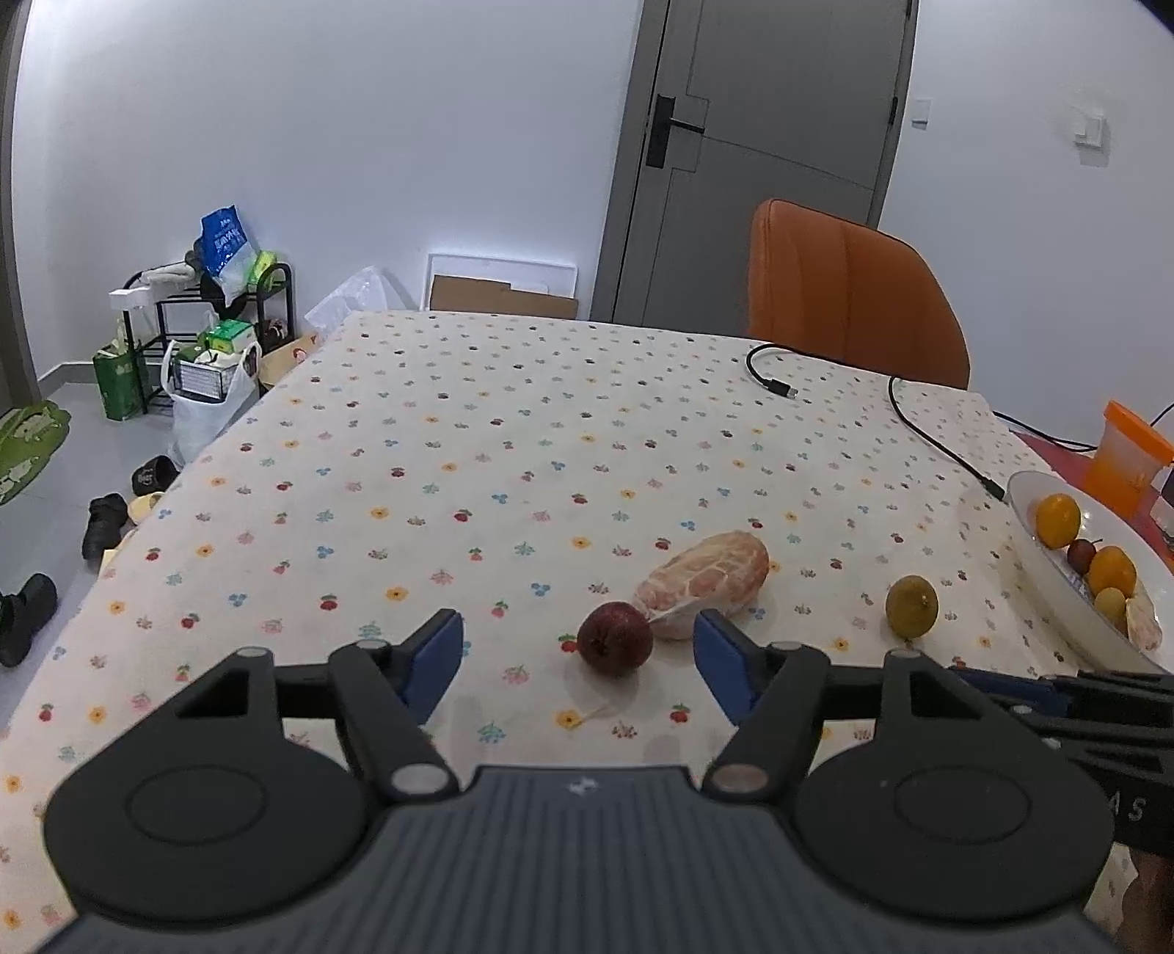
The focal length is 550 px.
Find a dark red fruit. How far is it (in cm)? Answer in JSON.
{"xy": [615, 637], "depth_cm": 17.1}
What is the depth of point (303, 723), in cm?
14.2
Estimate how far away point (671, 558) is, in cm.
23.4
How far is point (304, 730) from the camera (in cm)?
14.0
